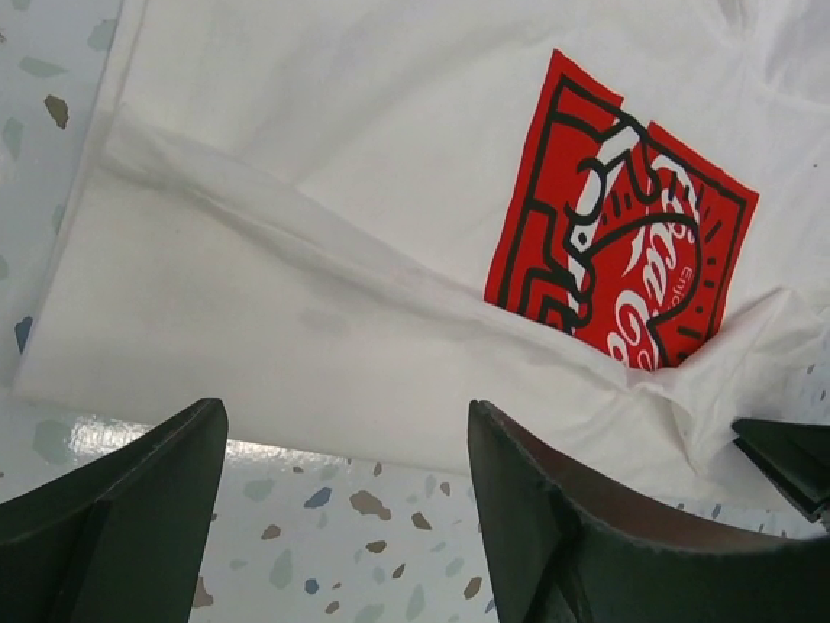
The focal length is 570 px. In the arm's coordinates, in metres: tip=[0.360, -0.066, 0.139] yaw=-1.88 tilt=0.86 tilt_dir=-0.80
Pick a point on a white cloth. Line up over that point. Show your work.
White cloth: pixel (371, 90)
Going straight down, the gripper lands at: (220, 341)
Gap right in the picture ≈ 0.076 m
Gap up in the picture ≈ 0.122 m
Picture right, in the arm's axes = (cos(yaw), sin(yaw)) = (cos(-1.88), sin(-1.88)) = (-0.304, -0.953)
Picture up, in the arm's axes = (-sin(yaw), cos(yaw)) = (0.953, -0.304)
Move = gap right × picture right + gap up × picture up = 0.076 × (-0.304, -0.953) + 0.122 × (0.953, -0.304) = (0.093, -0.110) m
Target = tip + move = (0.360, -0.066) + (0.093, -0.110) = (0.453, -0.176) m
Length of the move = √(0.093² + (-0.110)²) = 0.144 m
Lined up before the move (within 0.02 m)? 0.144 ≥ 0.02, so no
